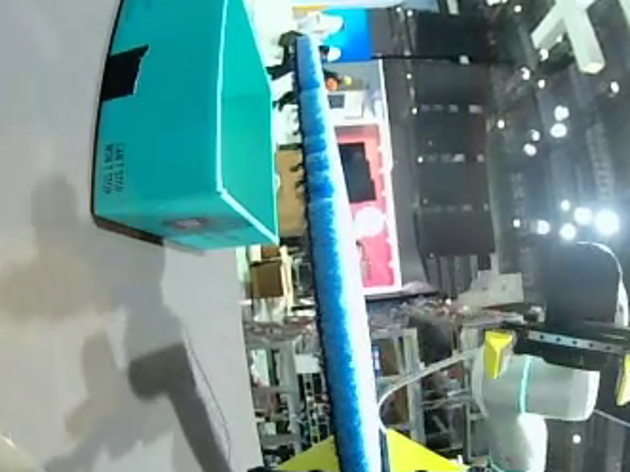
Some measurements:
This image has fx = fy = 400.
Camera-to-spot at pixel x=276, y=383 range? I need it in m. 2.57 metres
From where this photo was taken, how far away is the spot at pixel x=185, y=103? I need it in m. 0.37 metres
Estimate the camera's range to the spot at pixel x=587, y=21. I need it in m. 4.23 metres
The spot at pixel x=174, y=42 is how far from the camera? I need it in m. 0.38 metres
